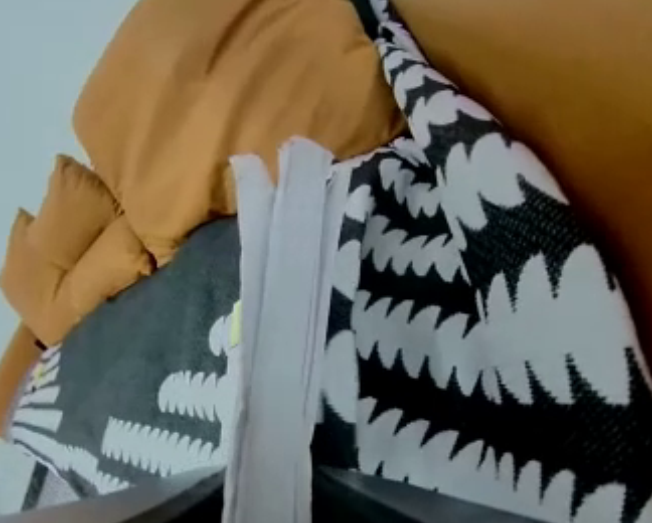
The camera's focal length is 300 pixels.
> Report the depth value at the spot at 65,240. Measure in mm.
about 591 mm
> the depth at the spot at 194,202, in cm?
about 43.6 cm
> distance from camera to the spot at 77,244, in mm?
about 606 mm
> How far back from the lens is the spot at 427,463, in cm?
about 13.9 cm
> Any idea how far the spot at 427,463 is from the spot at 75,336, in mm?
about 924 mm
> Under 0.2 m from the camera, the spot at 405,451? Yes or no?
yes
